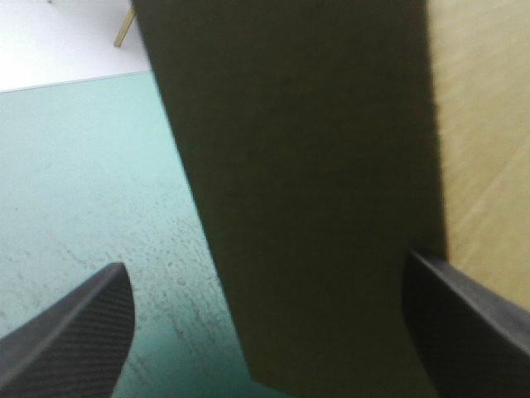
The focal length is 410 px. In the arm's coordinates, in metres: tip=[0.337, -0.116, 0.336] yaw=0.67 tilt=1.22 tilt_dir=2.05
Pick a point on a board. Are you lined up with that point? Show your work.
Board: at (306, 165)
Where the gripper would land, going straight down: below the picture
Error right in the picture ≈ 0.002 m
Error up in the picture ≈ 0.028 m
Picture right, in the arm's axes = (cos(yaw), sin(yaw)) = (cos(0.67), sin(0.67)) = (0.784, 0.621)
Picture up, in the arm's axes = (-sin(yaw), cos(yaw)) = (-0.621, 0.784)
Move = error right × picture right + error up × picture up = 0.002 × (0.784, 0.621) + 0.028 × (-0.621, 0.784) = (-0.016, 0.023) m
New position = tip + move = (0.337, -0.116) + (-0.016, 0.023) = (0.321, -0.093) m
Distance to move = √((-0.016)² + 0.023²) = 0.028 m
Lined up (within 0.02 m)? 0.028 ≥ 0.02, so no
